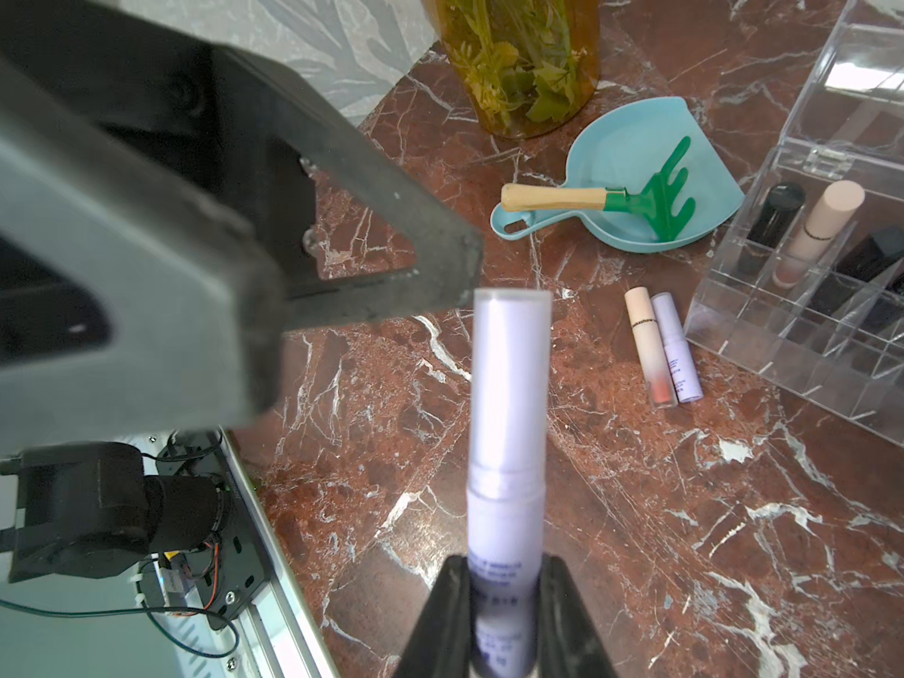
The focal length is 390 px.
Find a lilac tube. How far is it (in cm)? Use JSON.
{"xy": [511, 335], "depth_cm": 7.9}
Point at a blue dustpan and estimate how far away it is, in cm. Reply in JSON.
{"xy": [623, 148], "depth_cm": 37.5}
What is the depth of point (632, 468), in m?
0.295
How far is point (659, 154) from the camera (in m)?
0.362
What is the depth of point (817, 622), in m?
0.240
